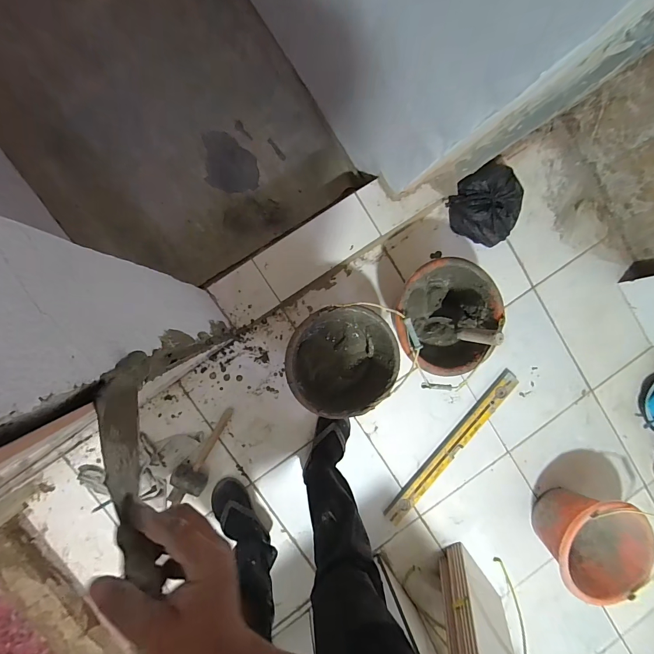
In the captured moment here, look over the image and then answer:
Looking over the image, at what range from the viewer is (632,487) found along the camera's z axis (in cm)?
124.2

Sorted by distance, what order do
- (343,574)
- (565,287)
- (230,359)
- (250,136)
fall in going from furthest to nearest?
(565,287), (250,136), (230,359), (343,574)

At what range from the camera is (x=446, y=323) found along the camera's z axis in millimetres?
982

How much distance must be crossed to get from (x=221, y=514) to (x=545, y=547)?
3.358 ft

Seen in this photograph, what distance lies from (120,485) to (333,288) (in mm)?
848

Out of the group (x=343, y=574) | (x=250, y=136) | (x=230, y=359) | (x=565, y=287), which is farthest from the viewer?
(x=565, y=287)

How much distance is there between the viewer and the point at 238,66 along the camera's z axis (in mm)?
1085

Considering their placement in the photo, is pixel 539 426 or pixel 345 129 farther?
pixel 539 426

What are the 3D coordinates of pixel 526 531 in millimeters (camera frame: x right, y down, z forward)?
(663, 678, 1167)

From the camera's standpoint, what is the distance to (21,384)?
0.160m

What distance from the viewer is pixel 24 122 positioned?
1.018 meters

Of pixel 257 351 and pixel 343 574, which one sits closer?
pixel 343 574

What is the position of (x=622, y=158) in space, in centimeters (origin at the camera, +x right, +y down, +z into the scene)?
(85.9, -48.9, 102.2)

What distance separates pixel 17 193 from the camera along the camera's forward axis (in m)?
0.843

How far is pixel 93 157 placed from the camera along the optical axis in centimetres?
107.2

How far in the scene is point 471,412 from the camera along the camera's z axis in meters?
1.125

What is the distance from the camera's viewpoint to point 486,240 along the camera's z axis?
41.87 inches

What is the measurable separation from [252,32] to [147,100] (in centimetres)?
38.1

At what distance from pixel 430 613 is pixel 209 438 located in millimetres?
860

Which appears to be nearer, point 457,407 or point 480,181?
point 480,181

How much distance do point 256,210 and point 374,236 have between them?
38.6 cm

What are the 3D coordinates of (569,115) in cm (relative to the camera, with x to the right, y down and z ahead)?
(73.5, -64.2, 106.5)

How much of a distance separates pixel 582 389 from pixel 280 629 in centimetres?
121.8
